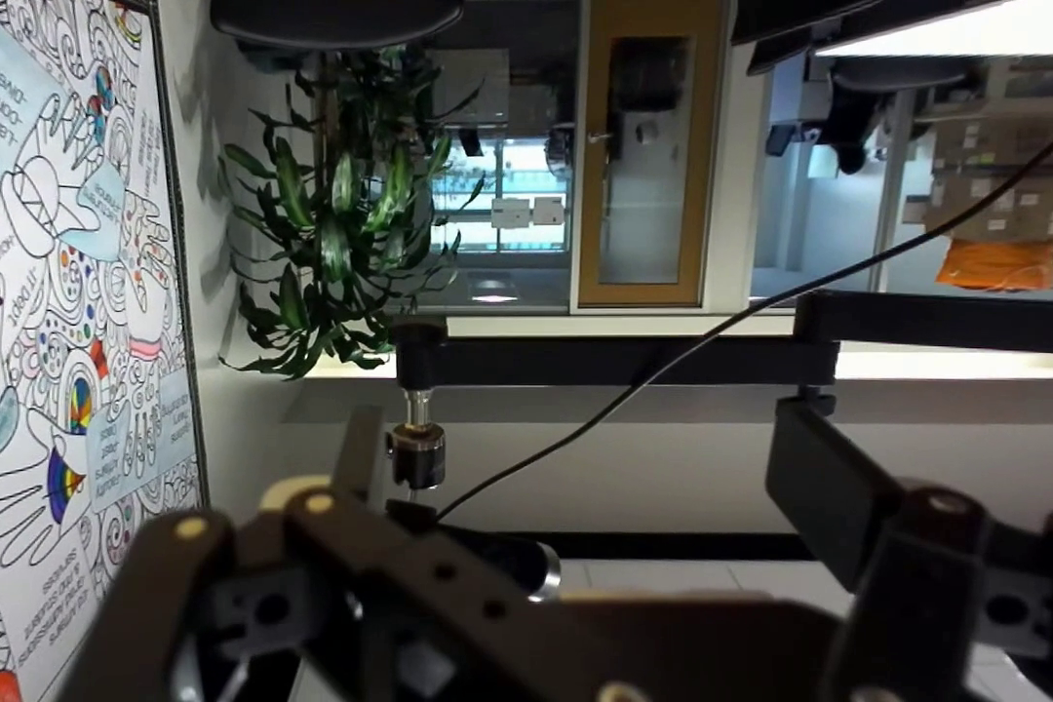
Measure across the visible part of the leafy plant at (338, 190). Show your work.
Actual size ≈ 103.8 cm
Opposite edges: (326, 69), (356, 363)
Apparent size = √((356 - 326)² + (363 - 69)²) = 296 px
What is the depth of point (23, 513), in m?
1.385
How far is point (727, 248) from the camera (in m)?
4.764
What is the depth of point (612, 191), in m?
4.777
